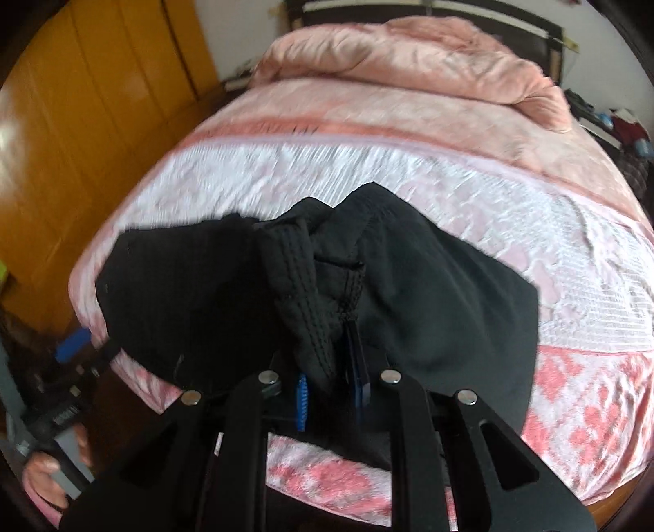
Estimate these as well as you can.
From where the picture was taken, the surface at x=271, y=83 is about 97.6 centimetres away.
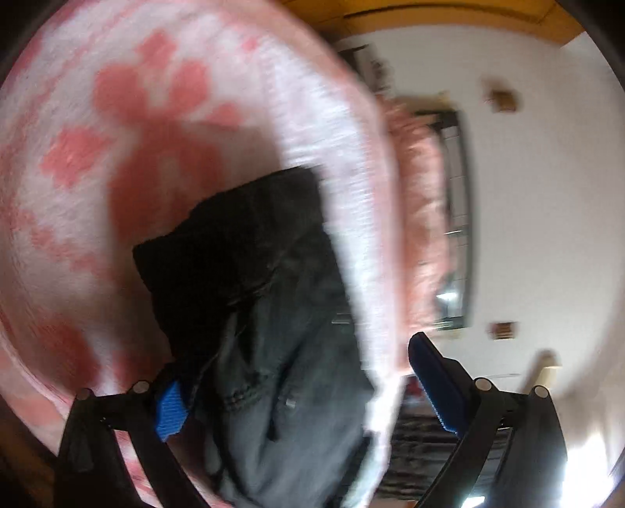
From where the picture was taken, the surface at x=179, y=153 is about 12.9 centimetres away.
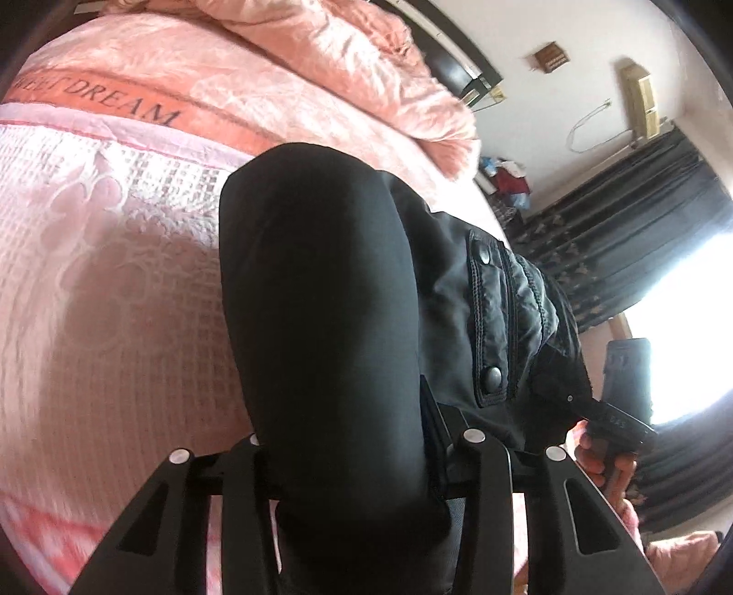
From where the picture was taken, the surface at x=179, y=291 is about 17.1 centimetres away.
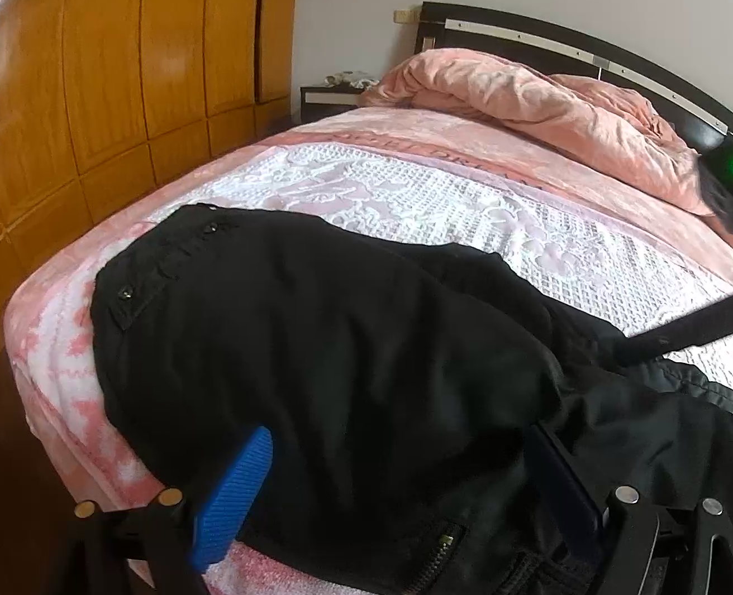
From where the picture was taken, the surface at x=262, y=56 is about 165.5 centimetres away.
